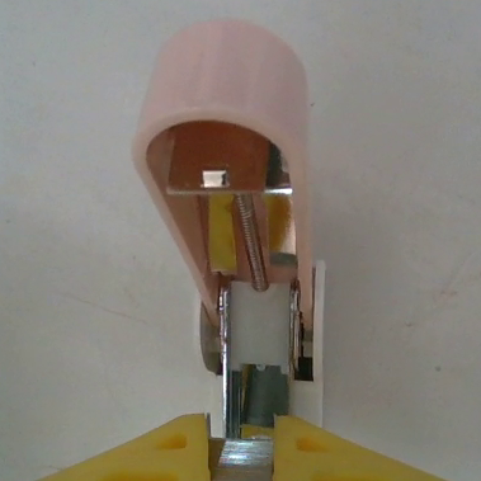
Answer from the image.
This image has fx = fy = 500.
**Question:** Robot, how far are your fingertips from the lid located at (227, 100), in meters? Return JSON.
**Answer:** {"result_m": 0.064}

